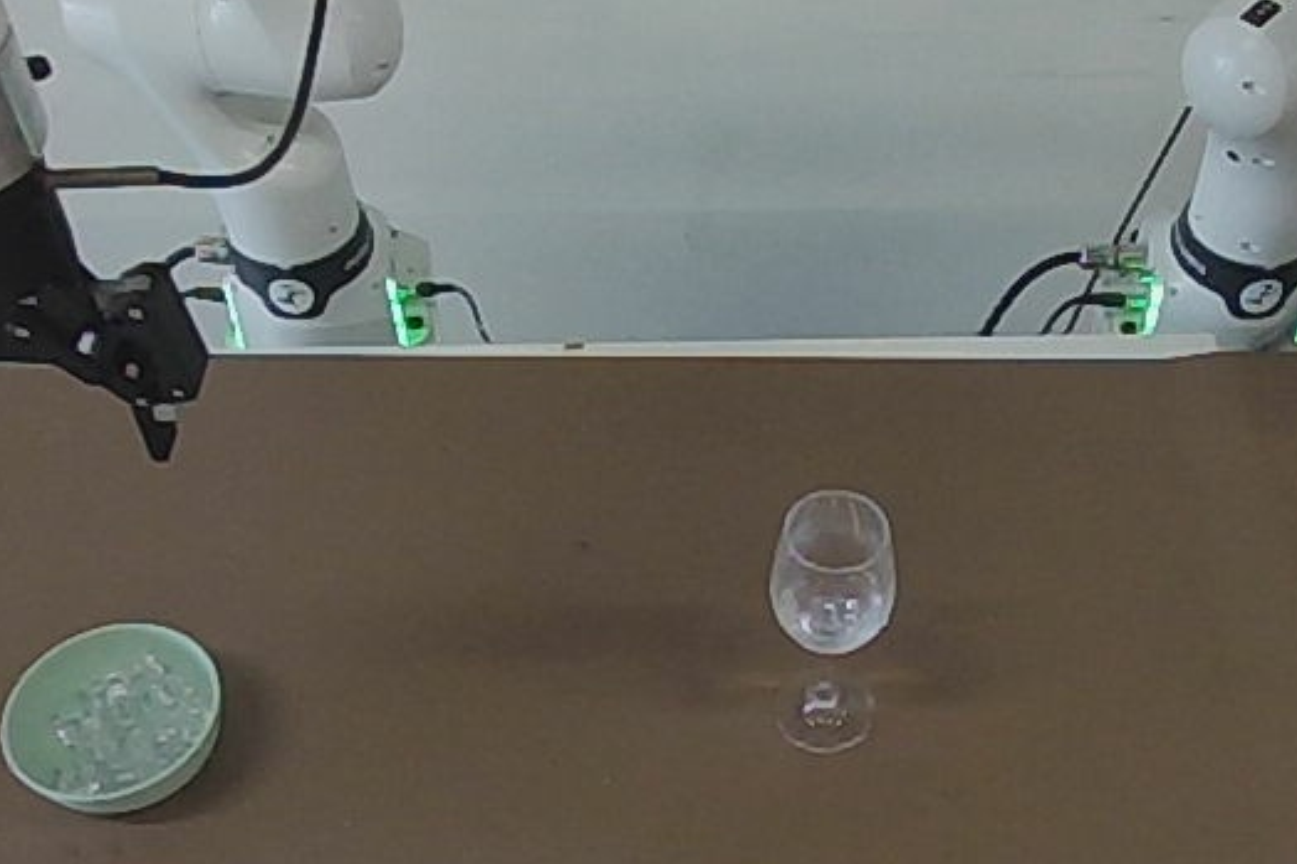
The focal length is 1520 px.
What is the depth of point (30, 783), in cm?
97.0
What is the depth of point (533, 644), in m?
1.074
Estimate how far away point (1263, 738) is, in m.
1.041
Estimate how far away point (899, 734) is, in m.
1.039
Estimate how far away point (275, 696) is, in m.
1.047
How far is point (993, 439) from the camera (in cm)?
120.4
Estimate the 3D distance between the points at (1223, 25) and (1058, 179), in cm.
78.4
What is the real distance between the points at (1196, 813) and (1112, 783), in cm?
5.8
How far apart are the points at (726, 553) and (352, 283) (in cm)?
44.1
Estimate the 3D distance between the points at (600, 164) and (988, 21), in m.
0.484
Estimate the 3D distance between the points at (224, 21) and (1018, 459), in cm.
66.1
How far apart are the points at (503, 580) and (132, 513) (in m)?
0.290
